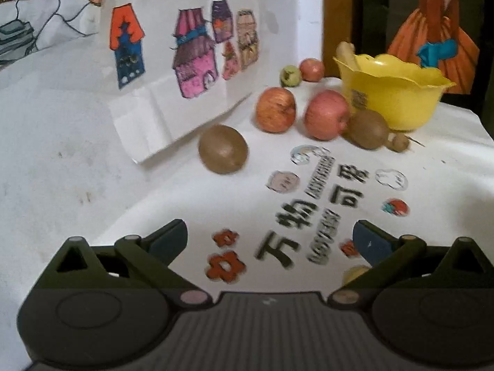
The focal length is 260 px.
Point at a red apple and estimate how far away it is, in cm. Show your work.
Position in the image: (326, 116)
Endpoints: (319, 139), (335, 91)
Span in pixels = sqrt((335 - 319)^2 + (139 - 91)^2) = 51 px
True span ≈ 7.1 cm
Distance from the camera = focal length * true span / span in pixels = 260 * 7.1 / 51 = 36.2 cm
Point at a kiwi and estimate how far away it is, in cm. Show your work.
Position in the image: (222, 147)
Endpoints: (200, 138), (245, 161)
Span in pixels = sqrt((245 - 200)^2 + (161 - 138)^2) = 51 px
True span ≈ 5.8 cm
Distance from the camera = focal length * true span / span in pixels = 260 * 5.8 / 51 = 29.6 cm
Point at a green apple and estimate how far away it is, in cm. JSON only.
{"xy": [289, 76], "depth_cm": 57.9}
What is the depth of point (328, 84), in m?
0.63
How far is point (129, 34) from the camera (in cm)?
20.2
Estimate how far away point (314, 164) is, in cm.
31.9
